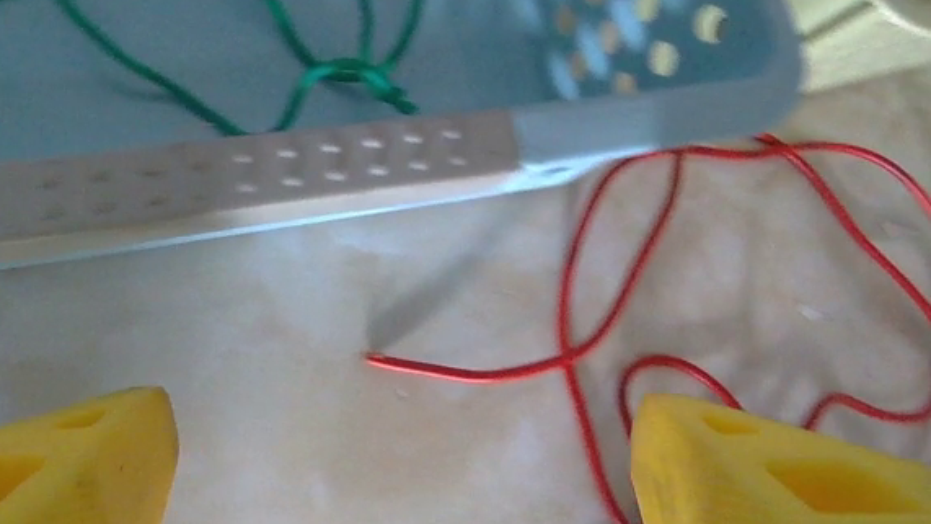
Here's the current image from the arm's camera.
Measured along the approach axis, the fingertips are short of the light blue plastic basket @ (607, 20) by 10.2 centimetres.
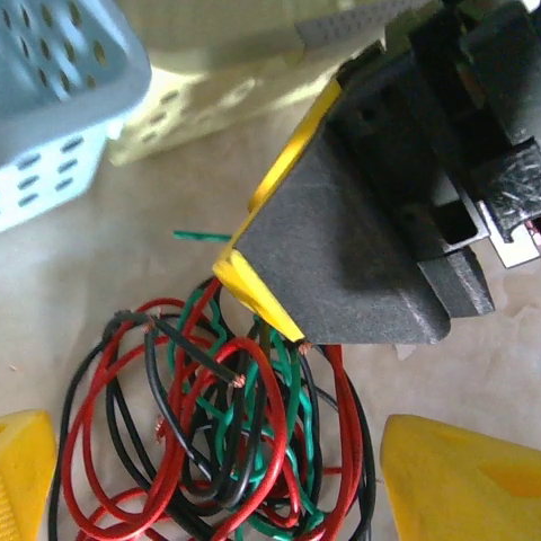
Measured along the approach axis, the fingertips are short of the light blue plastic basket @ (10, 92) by 13.9 centimetres.
